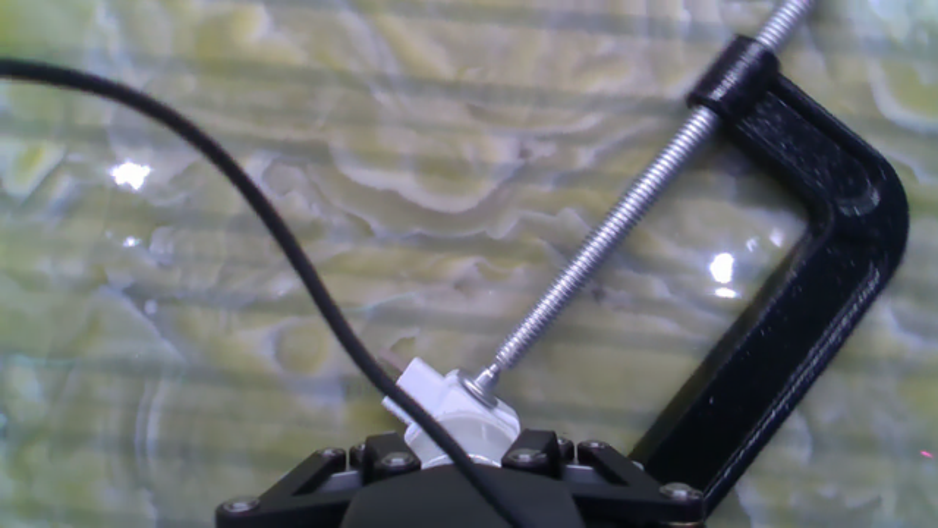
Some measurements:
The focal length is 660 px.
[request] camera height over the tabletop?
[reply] 33.7 cm
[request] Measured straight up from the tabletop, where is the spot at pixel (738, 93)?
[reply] 2.6 cm
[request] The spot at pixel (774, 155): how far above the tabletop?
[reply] 1.6 cm
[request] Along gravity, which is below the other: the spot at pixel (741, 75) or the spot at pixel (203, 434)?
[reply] The spot at pixel (203, 434)
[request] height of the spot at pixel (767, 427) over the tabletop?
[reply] 1.6 cm
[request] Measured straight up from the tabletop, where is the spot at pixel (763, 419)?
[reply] 1.6 cm
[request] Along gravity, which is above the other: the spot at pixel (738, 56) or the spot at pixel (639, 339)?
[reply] The spot at pixel (738, 56)
